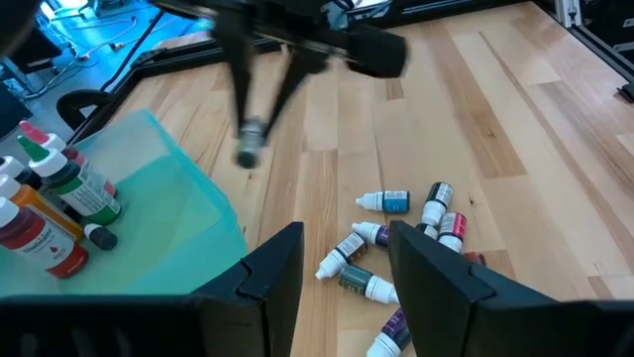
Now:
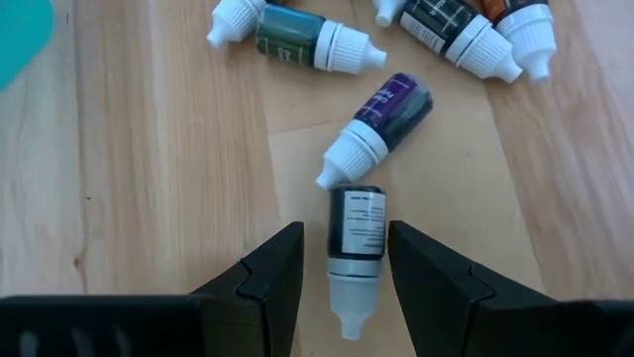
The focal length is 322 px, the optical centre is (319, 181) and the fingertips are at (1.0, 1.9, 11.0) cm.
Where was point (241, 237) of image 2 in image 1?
out of view
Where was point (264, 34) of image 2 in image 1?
[343, 277]
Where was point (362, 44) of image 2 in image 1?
[389, 289]
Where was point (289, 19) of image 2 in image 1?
[355, 272]
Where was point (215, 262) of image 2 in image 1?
out of view
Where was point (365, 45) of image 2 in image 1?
[390, 290]
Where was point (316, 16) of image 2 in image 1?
[369, 272]
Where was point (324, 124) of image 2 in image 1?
[367, 329]
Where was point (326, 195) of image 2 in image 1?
out of view
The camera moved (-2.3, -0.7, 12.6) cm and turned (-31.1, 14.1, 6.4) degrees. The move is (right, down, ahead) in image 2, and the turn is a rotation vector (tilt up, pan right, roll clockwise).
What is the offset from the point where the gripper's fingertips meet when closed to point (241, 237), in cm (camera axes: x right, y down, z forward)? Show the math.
Same point in image 1: out of view, so can't triangulate
Depth ≈ 12.0 cm
Right of the camera = (x - centre x) × depth / focal length = (241 - 319) × 12.0 / 322 = -2.9 cm
Down from the camera = (y - centre y) × depth / focal length = (237 - 181) × 12.0 / 322 = 2.1 cm
Offset = (right, down, depth) - fingertips = (-2.9, 2.1, 12.0) - (1.0, 1.9, 11.0) = (-3.9, 0.2, 1.0) cm
Between the fingers? maybe
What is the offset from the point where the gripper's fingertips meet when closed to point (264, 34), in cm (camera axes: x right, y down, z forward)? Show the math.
Same point in image 1: (343, 277)
Lens distortion: small
Without the rotation = (343, 277) rotated by (31.1, -14.1, -6.4) degrees = (262, 99)
Parallax in y = 99 - 34 = 65 px
Pixels from centre = 99 - 181 = -82 px
Depth = (focal length × move down - pixels from centre × move ahead) / parallax = (322 × (-0.7) - (-82) × 12.6) / 65 = (-225.4 - (-1033.2)) / 65 = 807.8 / 65 = 12.4 cm
Right of the camera = (x - centre x) × depth / focal length = (264 - 319) × 12.4 / 322 = -2.1 cm
Down from the camera = (y - centre y) × depth / focal length = (34 - 181) × 12.4 / 322 = -5.7 cm
Offset = (right, down, depth) - fingertips = (-2.1, -5.7, 12.4) - (1.0, 1.9, 11.0) = (-3.1, -7.6, 1.4) cm
Between the fingers? no
